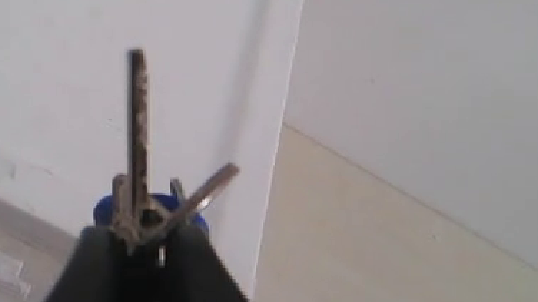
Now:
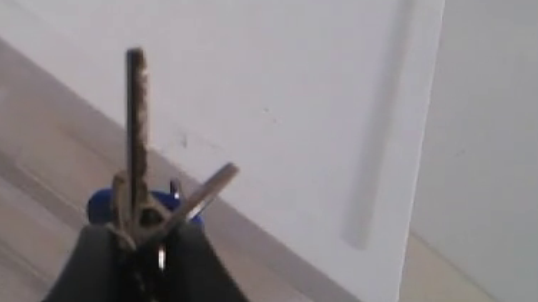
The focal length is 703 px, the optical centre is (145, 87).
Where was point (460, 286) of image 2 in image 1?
[398, 204]
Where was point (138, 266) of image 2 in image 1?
on the gripper
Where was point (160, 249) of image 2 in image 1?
on the gripper
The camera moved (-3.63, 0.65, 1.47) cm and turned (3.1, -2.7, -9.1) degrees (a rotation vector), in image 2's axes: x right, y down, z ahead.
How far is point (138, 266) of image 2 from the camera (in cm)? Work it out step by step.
Same point in image 1: it moves with the camera, so can't triangulate
Estimated depth ≈ 10.3 cm
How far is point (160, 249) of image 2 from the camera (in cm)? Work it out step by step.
Same point in image 1: it moves with the camera, so can't triangulate
Estimated depth ≈ 10.7 cm
